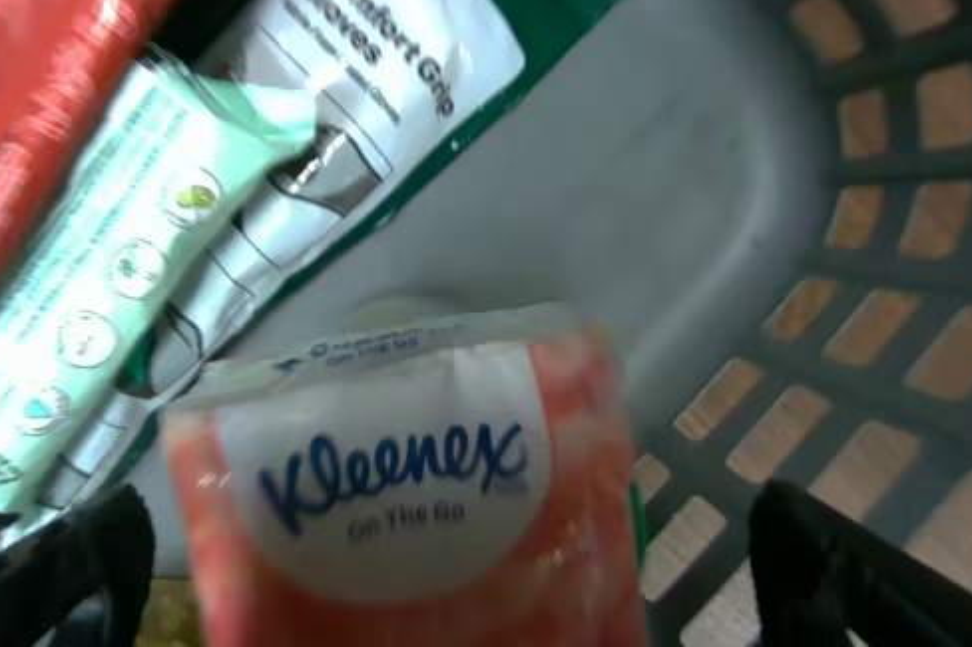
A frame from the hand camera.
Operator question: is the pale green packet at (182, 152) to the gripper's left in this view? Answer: Yes
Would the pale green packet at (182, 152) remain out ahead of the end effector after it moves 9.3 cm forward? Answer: No
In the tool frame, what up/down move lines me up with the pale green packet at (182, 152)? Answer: 3.9 cm up
